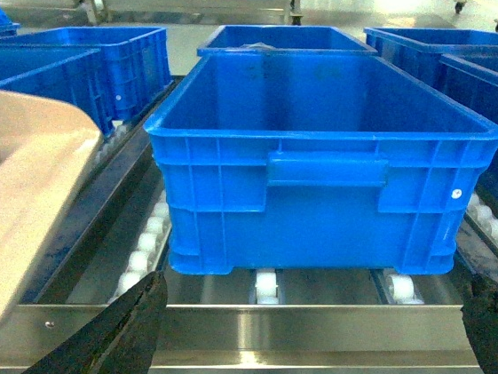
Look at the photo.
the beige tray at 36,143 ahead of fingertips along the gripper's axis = 0.203 m
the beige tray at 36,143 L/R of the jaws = left
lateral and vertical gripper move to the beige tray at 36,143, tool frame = left by 0.207 m and down by 0.042 m
